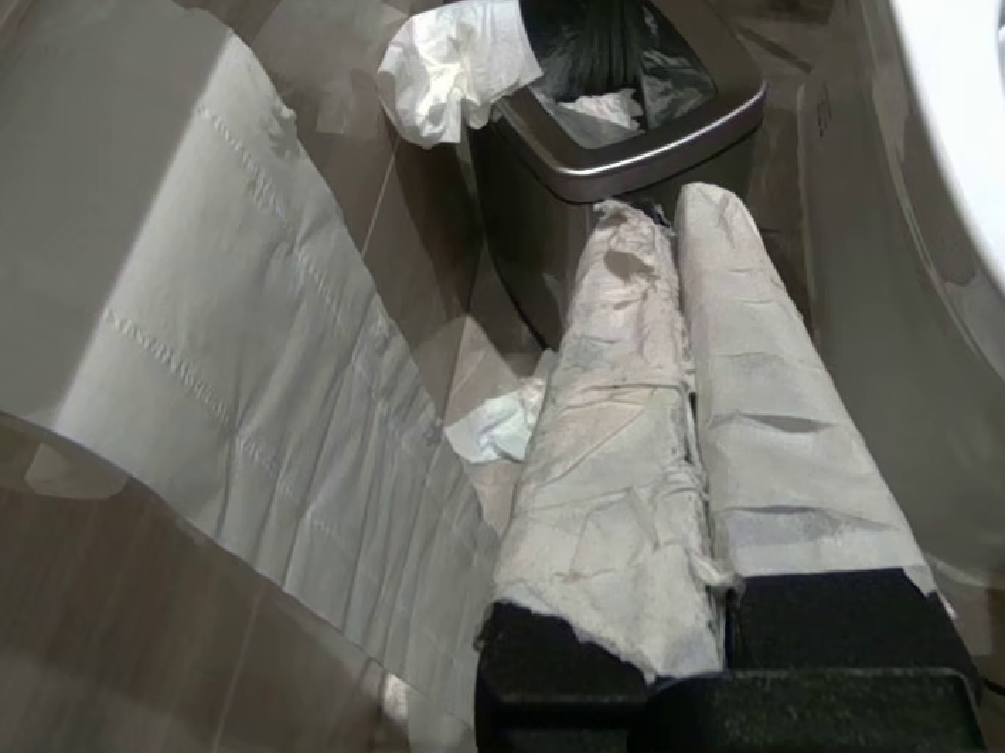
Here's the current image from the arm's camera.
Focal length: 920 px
Q1. Towing the tissue seen at (457, 64) and the toilet paper roll seen at (111, 293) away from the lens together, is the tissue seen at (457, 64) the trailing one?
A1. No.

Q2. Which statement about distance from the camera is false: the tissue seen at (457, 64) is nearer or the toilet paper roll seen at (111, 293) is nearer?
A2. The tissue is nearer.

Q3. If one arm comes in from the left edge of the photo and another from the right, which arm is nearer to the toilet paper roll seen at (111, 293), right or left?
A3. Left.

Q4. If this photo were rotated 180 degrees, which would then sit nearer the bottom edge, the tissue seen at (457, 64) or the toilet paper roll seen at (111, 293)?
A4. The tissue.

